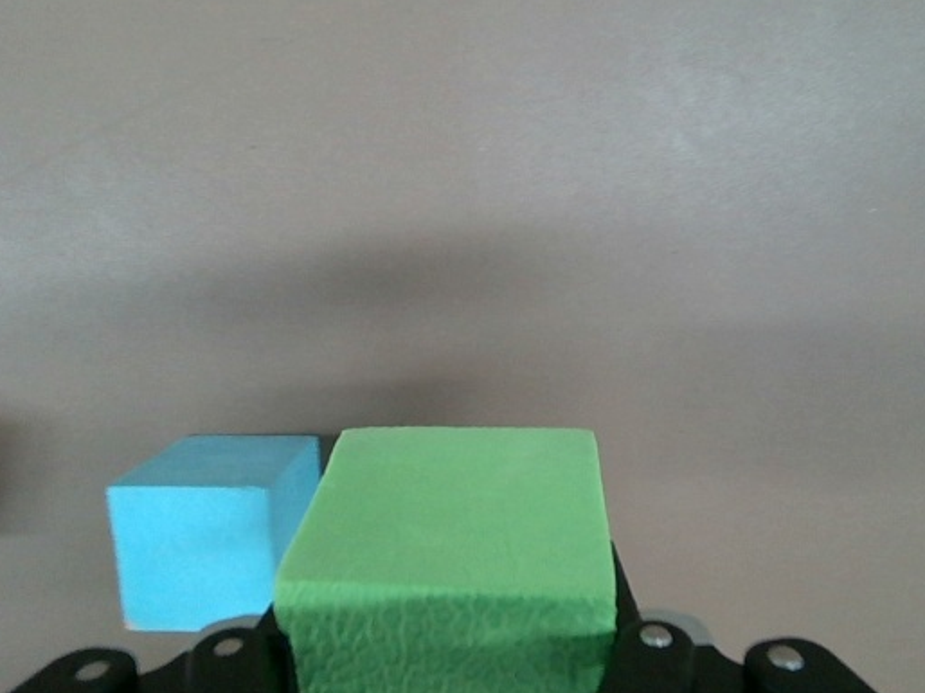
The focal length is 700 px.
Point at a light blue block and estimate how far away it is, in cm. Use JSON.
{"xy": [204, 519], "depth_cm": 25.5}
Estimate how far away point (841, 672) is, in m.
0.103
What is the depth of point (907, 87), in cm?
27.0
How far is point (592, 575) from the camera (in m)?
0.116
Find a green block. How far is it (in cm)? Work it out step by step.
Position in the image: (443, 591)
Edge pixels: (276, 585), (614, 585)
Size in pixels = 614 - 276 = 338 px
True size ≈ 5.6 cm
Distance from the camera = focal length × true size / size in pixels = 700 × 5.6 / 338 = 11.6 cm
